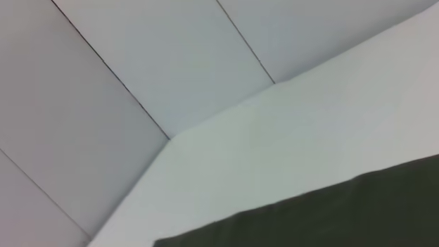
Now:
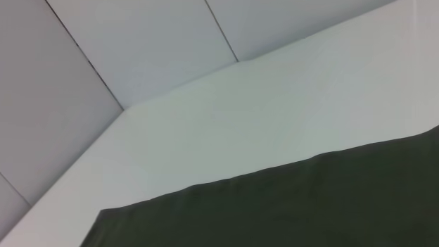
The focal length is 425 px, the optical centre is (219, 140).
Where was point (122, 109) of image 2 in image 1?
[168, 138]
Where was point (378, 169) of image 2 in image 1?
[418, 188]
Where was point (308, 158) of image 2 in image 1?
[349, 180]
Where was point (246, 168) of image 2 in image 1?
[289, 192]
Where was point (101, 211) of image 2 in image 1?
[155, 242]
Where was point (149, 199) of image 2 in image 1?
[199, 227]
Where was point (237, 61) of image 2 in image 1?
[273, 83]
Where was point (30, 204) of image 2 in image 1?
[90, 236]
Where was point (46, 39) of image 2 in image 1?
[94, 80]
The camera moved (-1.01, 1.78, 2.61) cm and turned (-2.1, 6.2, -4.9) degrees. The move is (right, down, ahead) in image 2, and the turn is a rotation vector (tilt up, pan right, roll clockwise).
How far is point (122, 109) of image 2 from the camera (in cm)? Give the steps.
Same point in image 1: (168, 138)
Lens distortion: small
Without the rotation = (168, 138) rotated by (2.1, -6.2, 4.9) degrees = (122, 116)
Shift in y = 116 - 109 = 7 px, too small to triangulate
Depth ≈ 121.0 cm
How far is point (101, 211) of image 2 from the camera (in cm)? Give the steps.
Same point in image 1: (155, 242)
Lens distortion: small
Without the rotation = (155, 242) rotated by (2.1, -6.2, 4.9) degrees = (100, 220)
Shift in y = 220 - 211 = 9 px, too small to triangulate
Depth ≈ 70.9 cm
